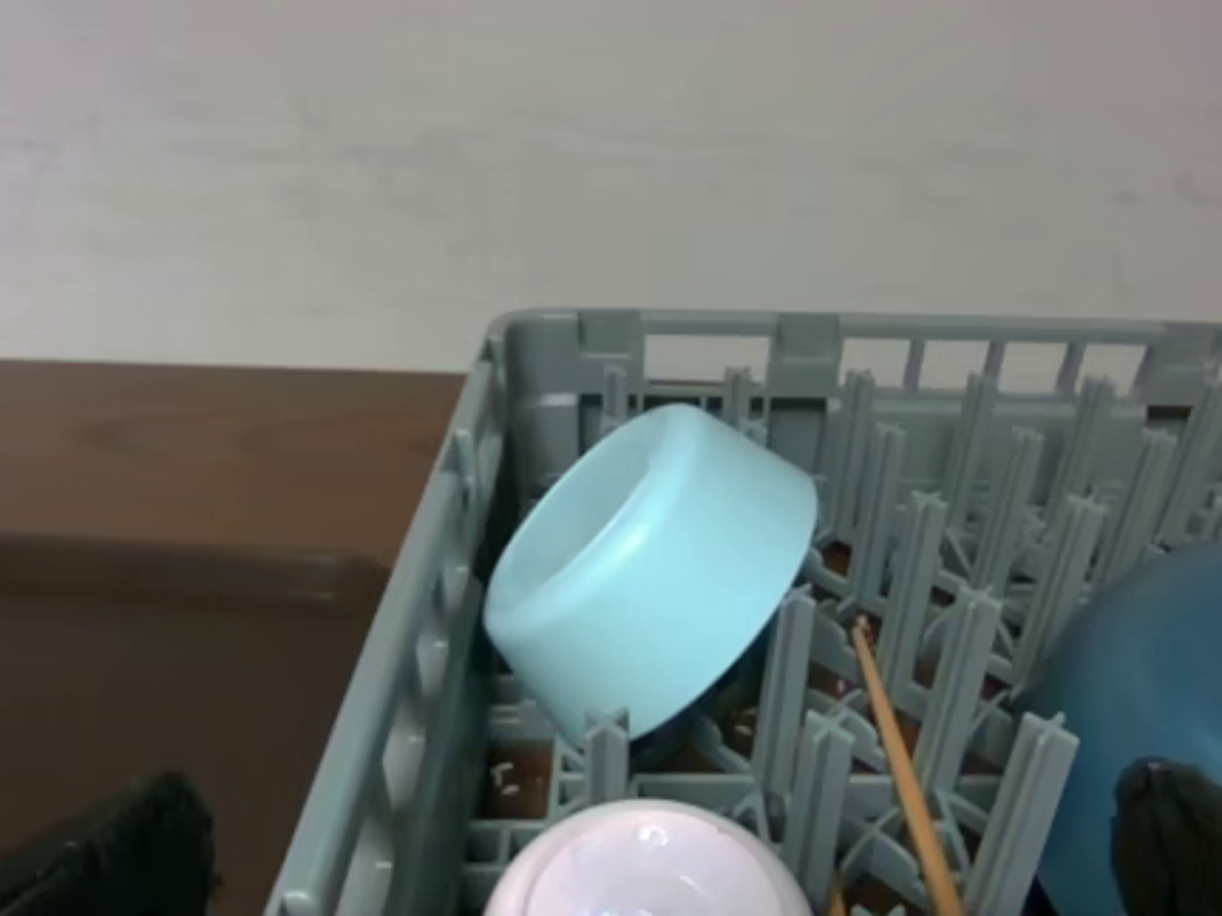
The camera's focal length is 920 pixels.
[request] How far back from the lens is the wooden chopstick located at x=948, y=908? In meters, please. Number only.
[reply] 0.250
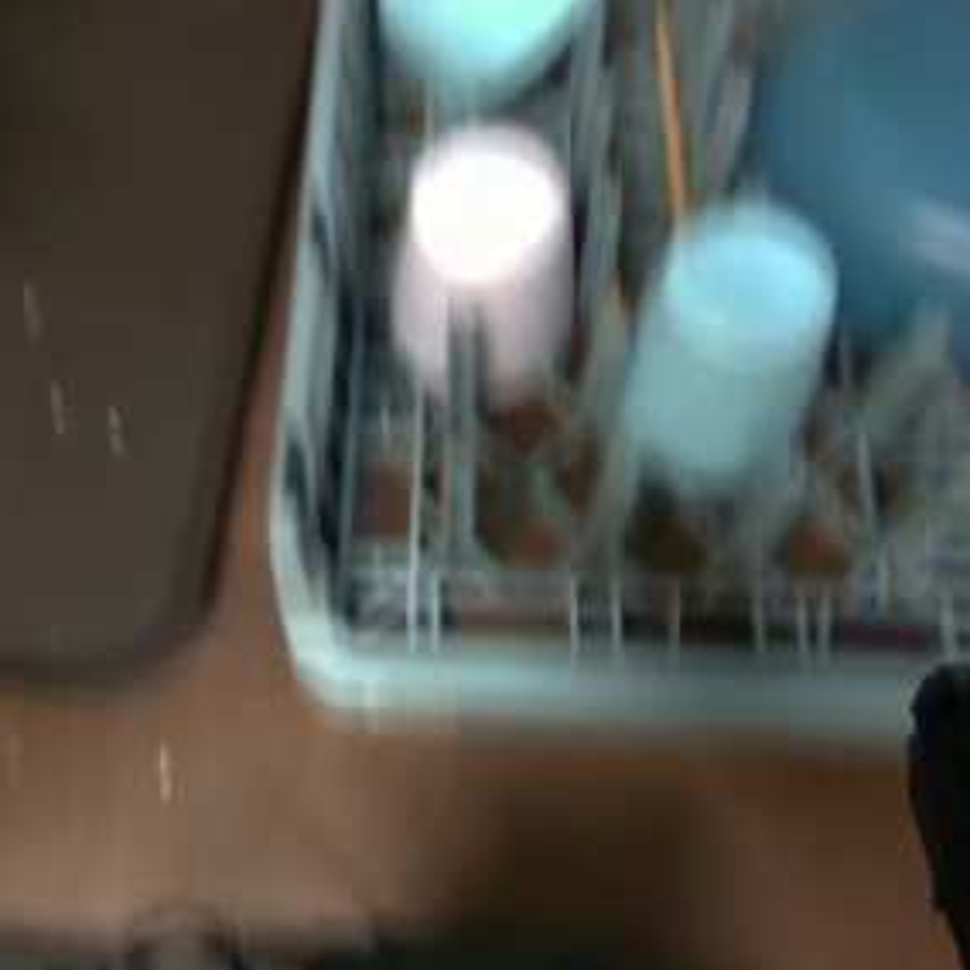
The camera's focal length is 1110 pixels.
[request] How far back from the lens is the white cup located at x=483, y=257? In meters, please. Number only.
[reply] 0.386
